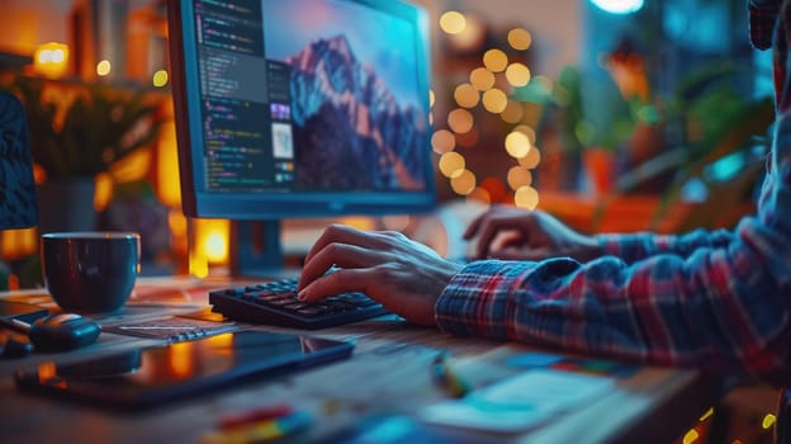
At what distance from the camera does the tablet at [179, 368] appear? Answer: Approximately 0.88m.
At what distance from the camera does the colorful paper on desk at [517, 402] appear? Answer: Approximately 0.81m.
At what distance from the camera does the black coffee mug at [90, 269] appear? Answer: Approximately 1.16m.
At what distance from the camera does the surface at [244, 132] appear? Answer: Approximately 1.32m.
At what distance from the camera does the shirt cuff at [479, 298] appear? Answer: Approximately 1.01m.
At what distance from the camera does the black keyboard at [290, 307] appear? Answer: Approximately 1.08m.
